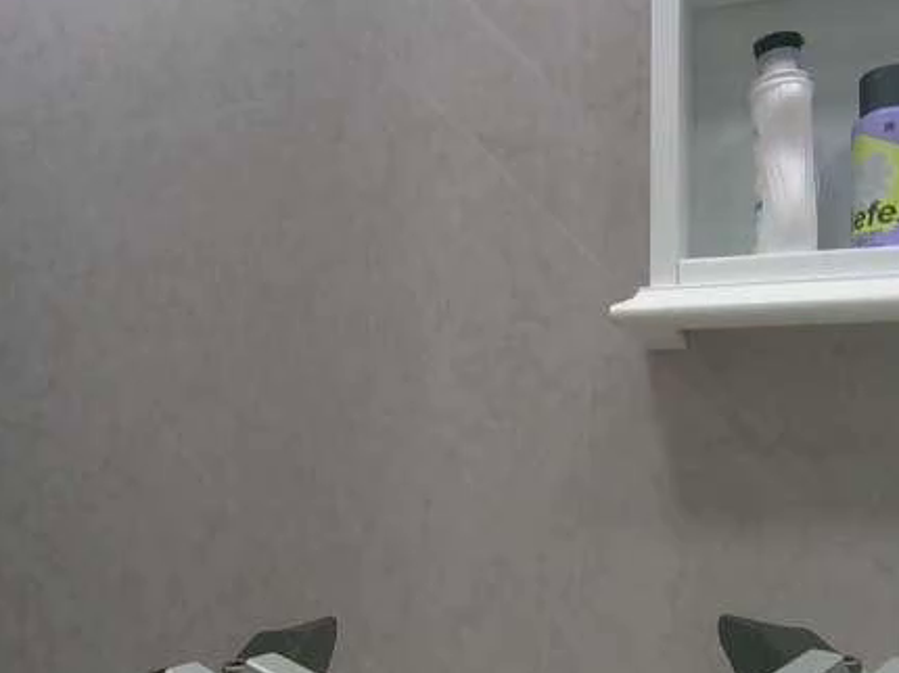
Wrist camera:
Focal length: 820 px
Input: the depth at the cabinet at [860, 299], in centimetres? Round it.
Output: Estimated at 45 centimetres.
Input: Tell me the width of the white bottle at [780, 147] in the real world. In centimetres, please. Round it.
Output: About 4 centimetres across.
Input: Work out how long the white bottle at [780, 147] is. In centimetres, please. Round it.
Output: Roughly 14 centimetres at its longest.
